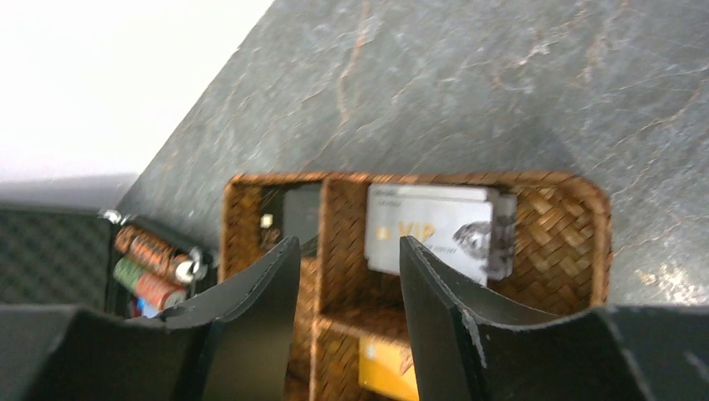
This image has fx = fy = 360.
left/right shift for the whitish-grey credit card at (449,223) = Right 6.3 cm
the whitish-grey credit card at (449,223) offset from the jaw tips along pointing direction = 5.6 cm
